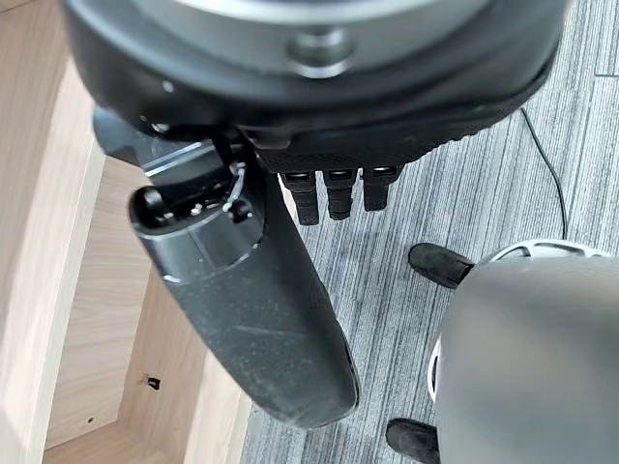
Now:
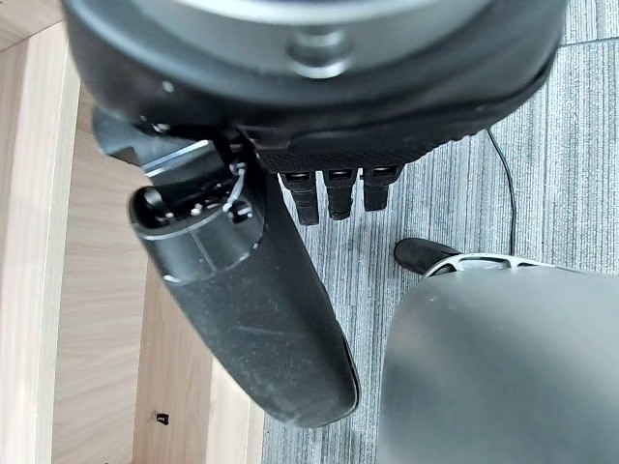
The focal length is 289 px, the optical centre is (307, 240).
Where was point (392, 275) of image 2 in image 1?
[402, 277]
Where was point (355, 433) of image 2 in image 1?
[341, 426]
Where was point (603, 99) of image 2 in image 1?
out of view
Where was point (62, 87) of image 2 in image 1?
hidden
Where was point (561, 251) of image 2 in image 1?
hidden
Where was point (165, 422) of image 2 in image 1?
[156, 387]
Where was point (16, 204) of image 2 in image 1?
[51, 144]
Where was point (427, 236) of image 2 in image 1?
[445, 243]
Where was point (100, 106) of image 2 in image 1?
on the gripper
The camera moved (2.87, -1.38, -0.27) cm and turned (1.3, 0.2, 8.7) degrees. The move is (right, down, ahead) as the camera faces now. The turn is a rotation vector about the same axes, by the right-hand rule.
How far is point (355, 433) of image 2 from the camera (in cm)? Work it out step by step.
Same point in image 1: (341, 426)
Lens distortion: small
Without the rotation = (341, 426) rotated by (-1.3, -0.2, -8.7) degrees = (369, 428)
Parallax in x = 369 − 355 = 14 px
Pixels from centre = 369 − 307 = 62 px
Depth = (focal length × move right − pixels from centre × move ahead) ÷ parallax = (289 × 2.87 − 62 × (-0.27)) ÷ 14 = (829.43 − (-16.74)) ÷ 14 = 846.17 ÷ 14 = 60.4 cm
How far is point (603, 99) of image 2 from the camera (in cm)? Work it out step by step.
Same point in image 1: out of view, so can't triangulate
Depth by eye ≈ 48.2 cm
